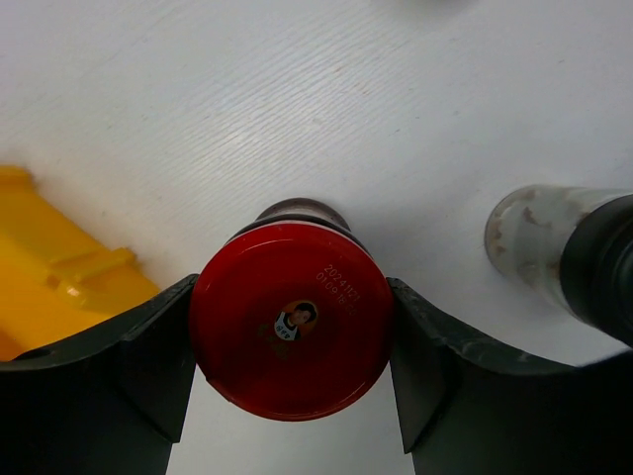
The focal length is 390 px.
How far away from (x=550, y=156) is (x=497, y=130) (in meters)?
0.038

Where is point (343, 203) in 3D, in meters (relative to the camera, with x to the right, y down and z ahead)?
(0.023, -0.025, 0.252)

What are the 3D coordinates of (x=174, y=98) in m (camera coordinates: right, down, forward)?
(-0.086, -0.092, 0.248)

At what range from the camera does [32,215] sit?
233 millimetres

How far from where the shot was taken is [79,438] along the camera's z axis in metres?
0.067

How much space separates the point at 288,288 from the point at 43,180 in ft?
0.769

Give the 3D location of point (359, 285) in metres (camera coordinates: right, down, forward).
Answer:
(0.015, 0.013, 0.118)

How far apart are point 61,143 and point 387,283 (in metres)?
0.246

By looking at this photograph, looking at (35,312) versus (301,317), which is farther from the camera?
(35,312)

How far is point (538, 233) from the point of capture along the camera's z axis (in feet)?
0.622

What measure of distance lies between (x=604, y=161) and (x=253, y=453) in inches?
12.22

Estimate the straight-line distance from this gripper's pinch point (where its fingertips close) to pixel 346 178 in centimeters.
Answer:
11.9

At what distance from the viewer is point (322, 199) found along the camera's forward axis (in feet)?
0.830

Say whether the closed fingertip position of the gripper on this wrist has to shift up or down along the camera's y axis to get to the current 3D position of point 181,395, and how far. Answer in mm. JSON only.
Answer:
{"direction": "down", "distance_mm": 29}

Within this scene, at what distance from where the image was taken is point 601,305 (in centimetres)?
14.7

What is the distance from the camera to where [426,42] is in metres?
0.233

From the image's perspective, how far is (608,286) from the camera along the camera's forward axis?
14.4 centimetres

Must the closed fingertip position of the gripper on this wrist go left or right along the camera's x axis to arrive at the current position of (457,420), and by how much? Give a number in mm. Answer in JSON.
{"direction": "right", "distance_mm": 33}

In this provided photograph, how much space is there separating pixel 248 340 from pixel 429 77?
19.8cm

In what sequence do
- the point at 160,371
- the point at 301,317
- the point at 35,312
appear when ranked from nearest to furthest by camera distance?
the point at 160,371 → the point at 301,317 → the point at 35,312

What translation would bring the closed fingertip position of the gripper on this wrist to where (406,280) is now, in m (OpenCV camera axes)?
(0.070, 0.009, 0.110)

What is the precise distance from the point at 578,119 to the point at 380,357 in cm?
21.3

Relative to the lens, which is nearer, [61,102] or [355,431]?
[61,102]

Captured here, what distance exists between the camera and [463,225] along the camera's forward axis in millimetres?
250

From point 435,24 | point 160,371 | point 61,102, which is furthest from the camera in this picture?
point 61,102

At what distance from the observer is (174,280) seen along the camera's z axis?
269mm
